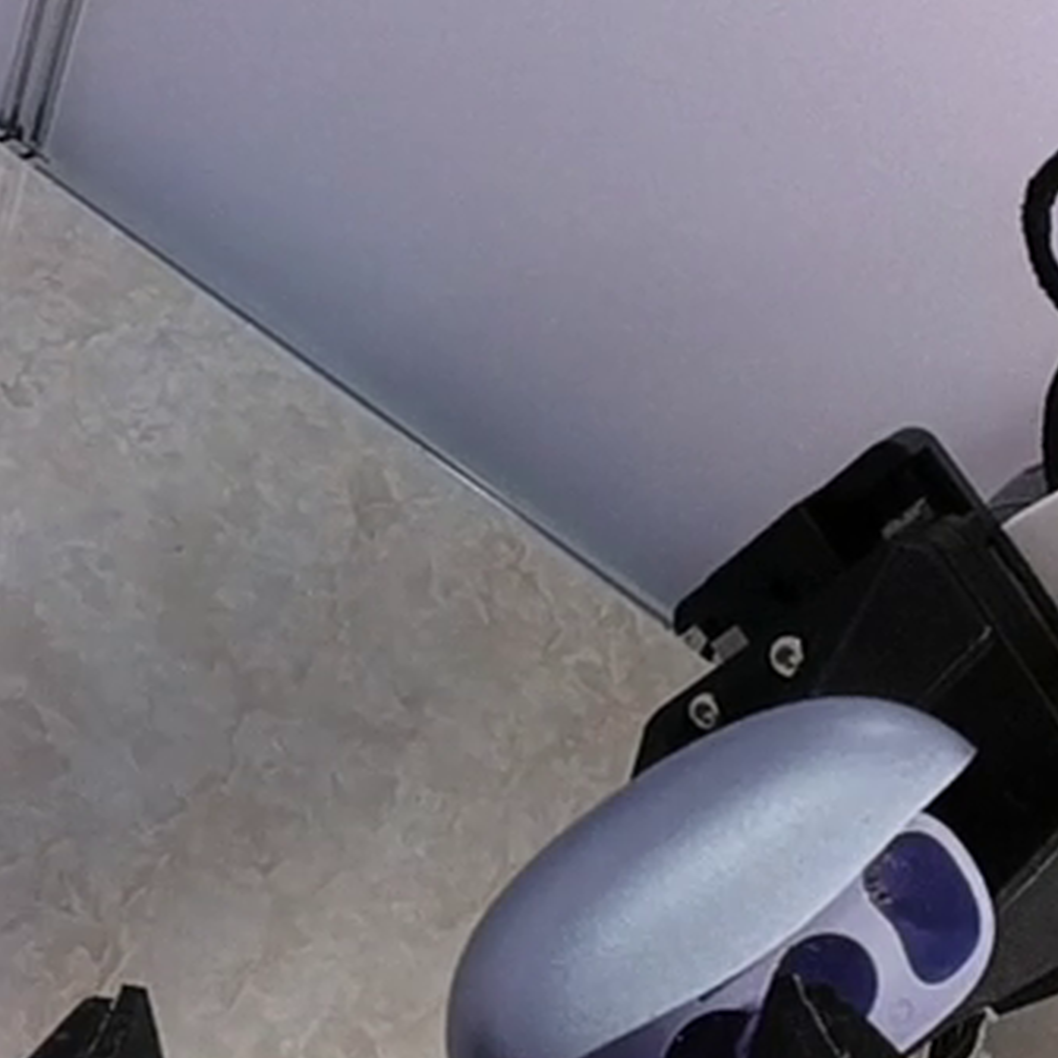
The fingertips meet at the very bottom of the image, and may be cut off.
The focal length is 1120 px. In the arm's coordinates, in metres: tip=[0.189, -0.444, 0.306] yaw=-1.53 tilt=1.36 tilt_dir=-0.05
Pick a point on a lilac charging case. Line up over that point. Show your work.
Lilac charging case: at (769, 848)
Where the gripper would land: (454, 1046)
Error right in the picture ≈ 0.019 m
Error up in the picture ≈ 0.011 m
Picture right, in the arm's axes = (cos(yaw), sin(yaw)) = (cos(-1.53), sin(-1.53)) = (0.041, -0.999)
Picture up, in the arm's axes = (-sin(yaw), cos(yaw)) = (0.999, 0.041)
Move = error right * picture right + error up * picture up = 0.019 * (0.041, -0.999) + 0.011 * (0.999, 0.041) = (0.012, -0.019) m
Target = tip + move = (0.189, -0.444) + (0.012, -0.019) = (0.201, -0.463) m
Length of the move = sqrt(0.012^2 + (-0.019)^2) = 0.022 m
Lined up to begin with (within 0.02 m)? 0.022 >= 0.02, so no
